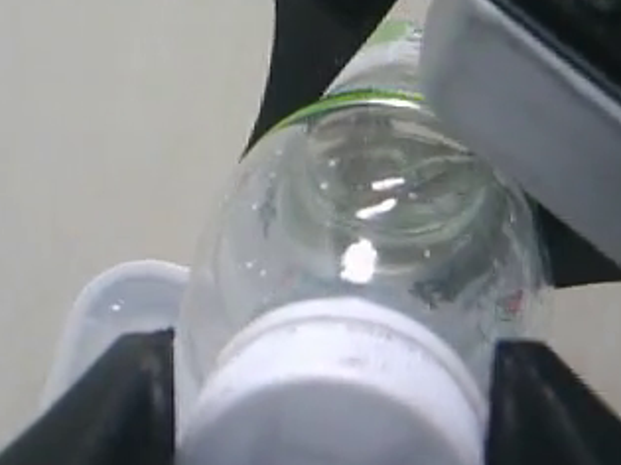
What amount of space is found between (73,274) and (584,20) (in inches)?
11.40

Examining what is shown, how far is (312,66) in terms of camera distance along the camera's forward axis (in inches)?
8.60

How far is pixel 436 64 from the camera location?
0.138 m

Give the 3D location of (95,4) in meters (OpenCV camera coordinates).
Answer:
(-0.084, -0.090, 0.378)

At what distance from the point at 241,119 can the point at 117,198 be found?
0.058m

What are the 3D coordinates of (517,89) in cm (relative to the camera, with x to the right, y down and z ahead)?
(2.8, -2.0, 13.1)

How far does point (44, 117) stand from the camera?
0.383m

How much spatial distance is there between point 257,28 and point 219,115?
0.036 meters

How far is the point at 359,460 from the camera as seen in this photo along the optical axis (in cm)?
8.9

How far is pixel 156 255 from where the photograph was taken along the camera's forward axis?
0.373 m

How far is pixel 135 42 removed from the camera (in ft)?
1.228

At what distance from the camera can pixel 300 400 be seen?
99 mm

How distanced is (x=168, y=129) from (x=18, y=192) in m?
0.066

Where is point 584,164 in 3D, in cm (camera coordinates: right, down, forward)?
(3.8, -0.9, 13.4)

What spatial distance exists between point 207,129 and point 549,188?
0.792 feet

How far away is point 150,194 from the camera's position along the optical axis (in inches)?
14.69

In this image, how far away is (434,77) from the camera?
139 millimetres

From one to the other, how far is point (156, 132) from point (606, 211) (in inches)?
10.18
